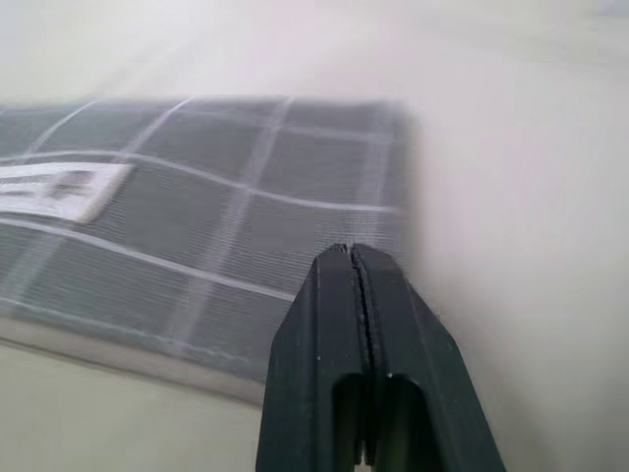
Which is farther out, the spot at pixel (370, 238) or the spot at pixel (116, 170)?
the spot at pixel (116, 170)

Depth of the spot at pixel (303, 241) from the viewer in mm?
117 mm

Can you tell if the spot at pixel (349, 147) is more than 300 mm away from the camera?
no

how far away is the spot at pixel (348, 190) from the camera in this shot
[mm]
130 mm

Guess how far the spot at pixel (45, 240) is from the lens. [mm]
122 mm

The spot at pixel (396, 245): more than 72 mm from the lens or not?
yes

